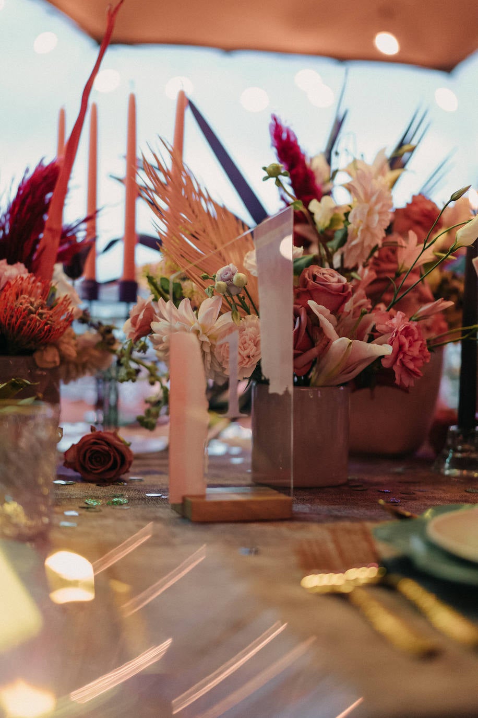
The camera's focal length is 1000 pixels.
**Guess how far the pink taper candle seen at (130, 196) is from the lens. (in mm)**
approximately 1257 mm

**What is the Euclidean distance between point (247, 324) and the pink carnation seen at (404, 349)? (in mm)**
approximately 162 mm

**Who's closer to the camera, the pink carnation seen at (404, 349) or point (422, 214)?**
the pink carnation seen at (404, 349)

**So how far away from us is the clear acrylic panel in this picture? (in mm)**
approximately 873 mm

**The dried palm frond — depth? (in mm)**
approximately 987 mm

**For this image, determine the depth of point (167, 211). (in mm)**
approximately 984 mm

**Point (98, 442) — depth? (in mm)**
approximately 1011 mm

